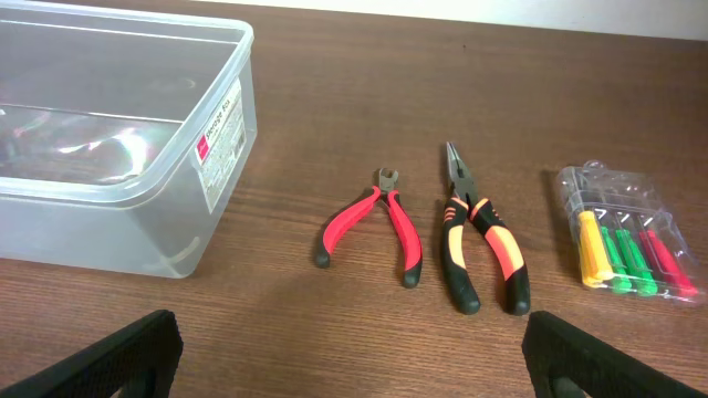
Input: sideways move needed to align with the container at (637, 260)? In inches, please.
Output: 7.7 to the right
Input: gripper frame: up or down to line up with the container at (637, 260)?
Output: down
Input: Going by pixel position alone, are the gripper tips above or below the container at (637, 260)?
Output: below
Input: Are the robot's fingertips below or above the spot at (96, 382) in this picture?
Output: above
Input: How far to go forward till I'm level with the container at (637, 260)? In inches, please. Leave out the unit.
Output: 5.3
